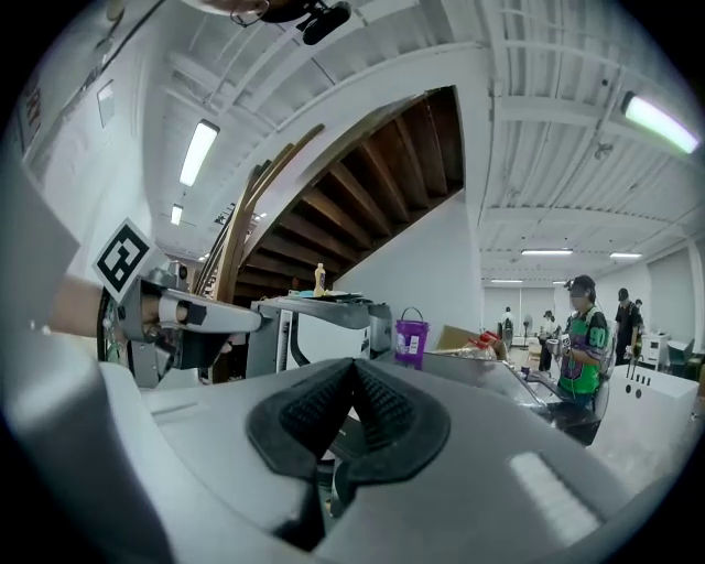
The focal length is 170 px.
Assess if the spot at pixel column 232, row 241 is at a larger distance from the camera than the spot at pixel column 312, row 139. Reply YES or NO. YES
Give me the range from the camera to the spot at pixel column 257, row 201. 1.34 m from the camera.
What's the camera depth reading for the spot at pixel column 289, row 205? It's about 1.08 m away.
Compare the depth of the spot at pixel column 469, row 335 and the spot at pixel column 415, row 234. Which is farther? That's the spot at pixel column 415, row 234.
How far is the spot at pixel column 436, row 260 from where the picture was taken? It's about 1.73 m away.
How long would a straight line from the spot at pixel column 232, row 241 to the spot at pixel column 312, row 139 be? They're about 1.09 m apart.
